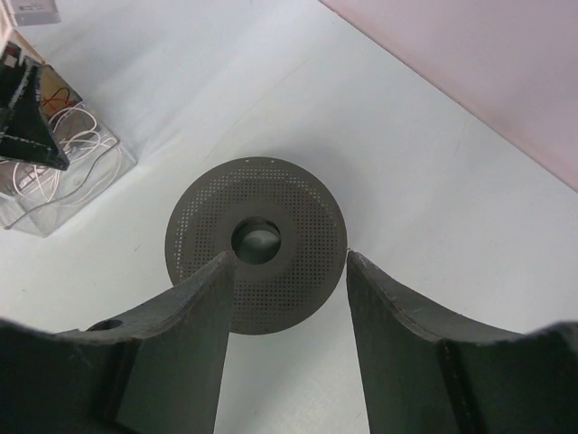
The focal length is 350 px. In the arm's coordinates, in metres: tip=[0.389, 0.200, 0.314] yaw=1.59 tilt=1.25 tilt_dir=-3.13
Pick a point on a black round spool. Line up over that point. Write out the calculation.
Black round spool: pixel (262, 208)
Spot straight below the gripper: (287, 313)
Offset right in the image ≈ -0.030 m
Offset up in the image ≈ 0.115 m
Image right, in the arm's axes = (cos(yaw), sin(yaw)) = (cos(1.59), sin(1.59)) = (-0.019, 1.000)
Image up, in the arm's axes = (-sin(yaw), cos(yaw)) = (-1.000, -0.019)
Move = offset right × image right + offset up × image up = -0.030 × (-0.019, 1.000) + 0.115 × (-1.000, -0.019) = (-0.114, -0.032) m
Goal = tip + move = (0.389, 0.200) + (-0.114, -0.032) = (0.275, 0.168) m
Length of the move = √((-0.114)² + (-0.032)²) = 0.118 m
Lined up before the move (within 0.02 m)? 0.118 ≥ 0.02, so no
